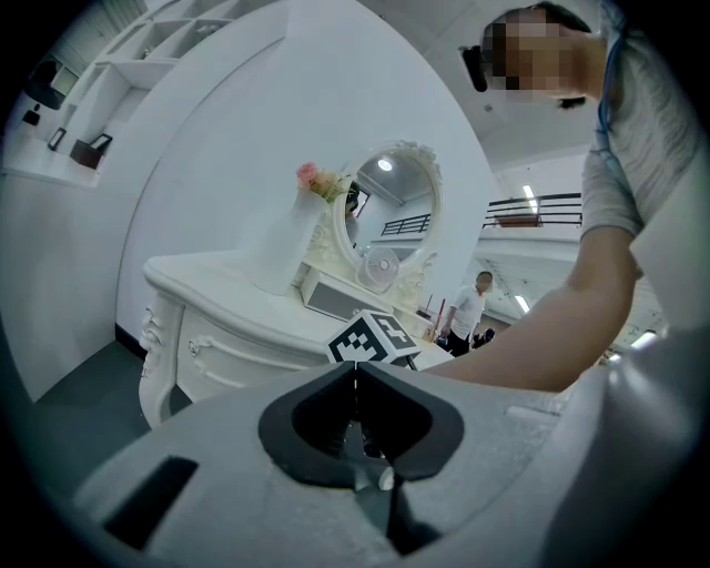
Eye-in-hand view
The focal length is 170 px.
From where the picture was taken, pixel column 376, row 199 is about 28 in away.
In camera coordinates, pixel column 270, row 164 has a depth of 20 in.
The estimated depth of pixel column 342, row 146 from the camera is 23 in.
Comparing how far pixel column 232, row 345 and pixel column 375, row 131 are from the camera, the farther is pixel column 375, row 131.
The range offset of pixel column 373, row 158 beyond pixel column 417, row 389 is 22 in.
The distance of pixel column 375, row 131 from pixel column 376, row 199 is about 13 in.
